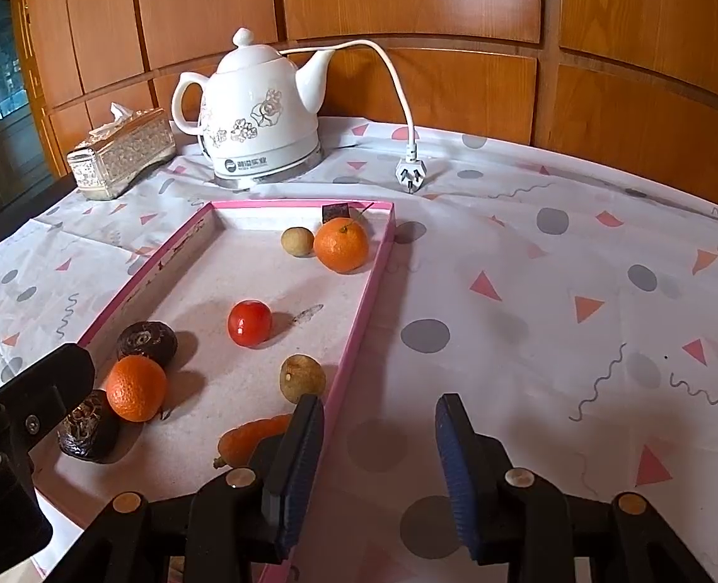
In camera coordinates, the point at (x=428, y=529) has a depth of 0.149m.
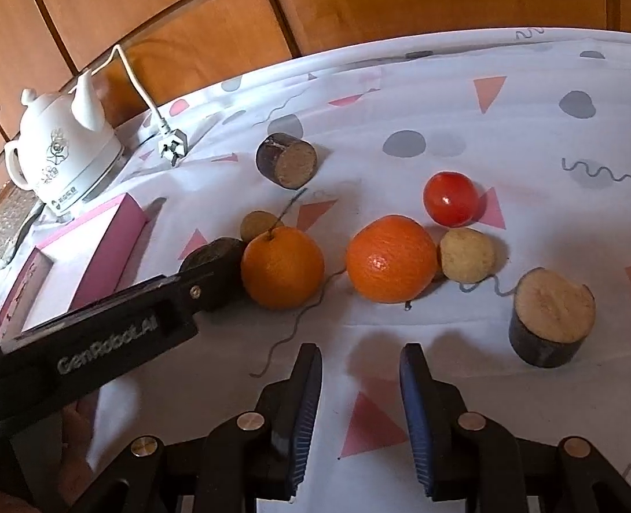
In camera coordinates, the small potato-like fruit at (x=466, y=255) has a depth of 0.137m.
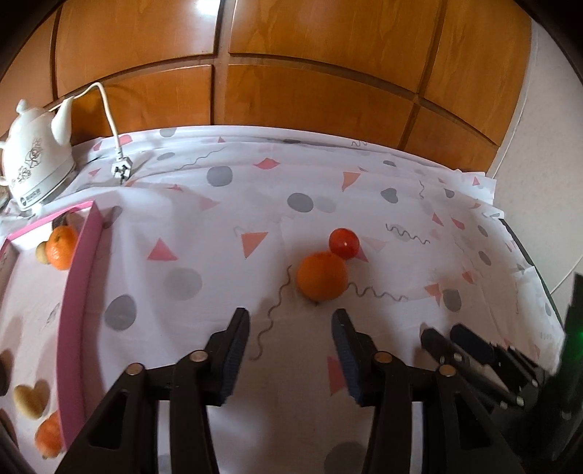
In camera coordinates, the point at (x=194, y=177) has a depth of 0.237m.
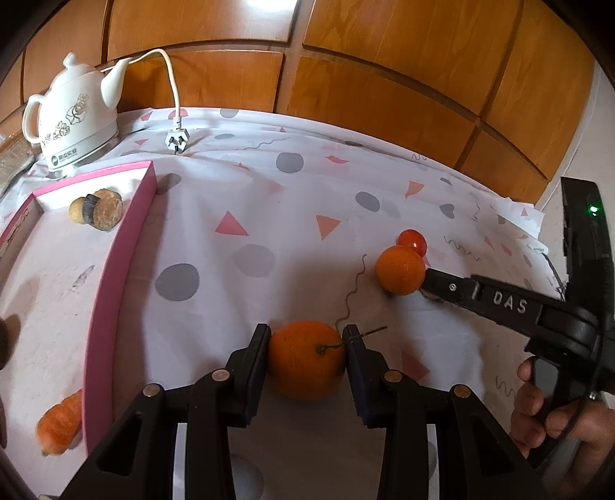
In camera coordinates, the patterned cloth at (x=269, y=200) has a depth of 0.211m.
